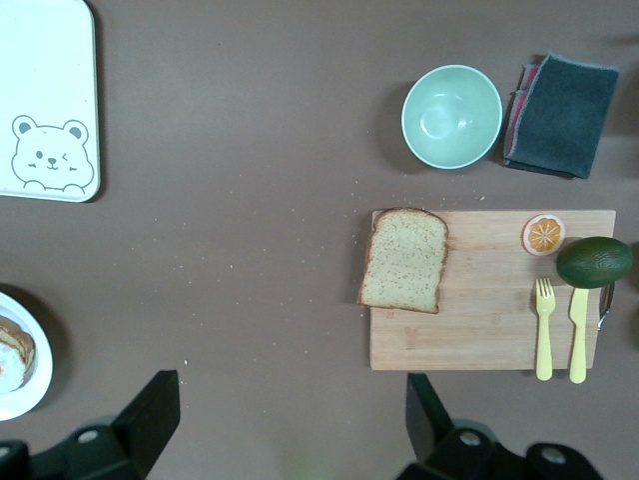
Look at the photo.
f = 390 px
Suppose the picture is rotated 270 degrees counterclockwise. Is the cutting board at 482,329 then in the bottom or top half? bottom
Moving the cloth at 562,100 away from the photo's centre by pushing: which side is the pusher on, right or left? left
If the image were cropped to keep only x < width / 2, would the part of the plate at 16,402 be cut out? no
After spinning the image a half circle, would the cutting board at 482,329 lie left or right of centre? left
